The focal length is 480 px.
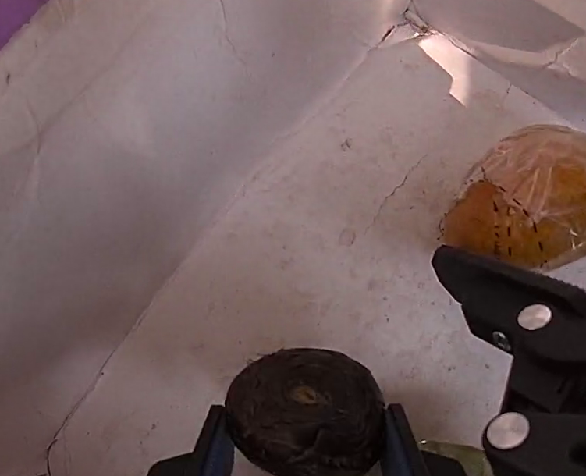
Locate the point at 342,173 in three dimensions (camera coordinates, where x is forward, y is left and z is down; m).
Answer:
(0.171, -0.018, -0.023)

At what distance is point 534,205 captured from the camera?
0.352ft

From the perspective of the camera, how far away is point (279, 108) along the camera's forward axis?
0.17m

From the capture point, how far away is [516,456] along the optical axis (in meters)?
0.06

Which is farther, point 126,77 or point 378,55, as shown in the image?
point 378,55

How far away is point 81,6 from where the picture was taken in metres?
0.08

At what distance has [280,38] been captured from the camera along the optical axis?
0.14m

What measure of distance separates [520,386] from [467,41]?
15.7 cm

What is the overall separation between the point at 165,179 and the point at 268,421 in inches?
3.00

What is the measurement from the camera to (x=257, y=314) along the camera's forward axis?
15.6 centimetres

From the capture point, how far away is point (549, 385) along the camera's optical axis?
7.2 centimetres

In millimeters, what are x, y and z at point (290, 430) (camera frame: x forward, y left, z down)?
(96, 1, 40)

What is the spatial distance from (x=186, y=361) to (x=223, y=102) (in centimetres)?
8.3

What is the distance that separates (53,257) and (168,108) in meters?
0.05

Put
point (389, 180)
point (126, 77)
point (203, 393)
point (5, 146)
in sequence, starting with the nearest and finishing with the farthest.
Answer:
point (5, 146), point (126, 77), point (203, 393), point (389, 180)

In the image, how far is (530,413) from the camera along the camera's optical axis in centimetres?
6.7

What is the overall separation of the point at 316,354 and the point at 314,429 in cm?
2.3

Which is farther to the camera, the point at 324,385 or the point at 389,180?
the point at 389,180

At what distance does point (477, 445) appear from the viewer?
0.14 m

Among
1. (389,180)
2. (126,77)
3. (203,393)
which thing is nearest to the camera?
(126,77)

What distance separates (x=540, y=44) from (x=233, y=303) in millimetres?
151

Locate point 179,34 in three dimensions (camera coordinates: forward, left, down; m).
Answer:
(0.111, 0.028, -0.052)

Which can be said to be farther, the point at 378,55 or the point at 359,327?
the point at 378,55
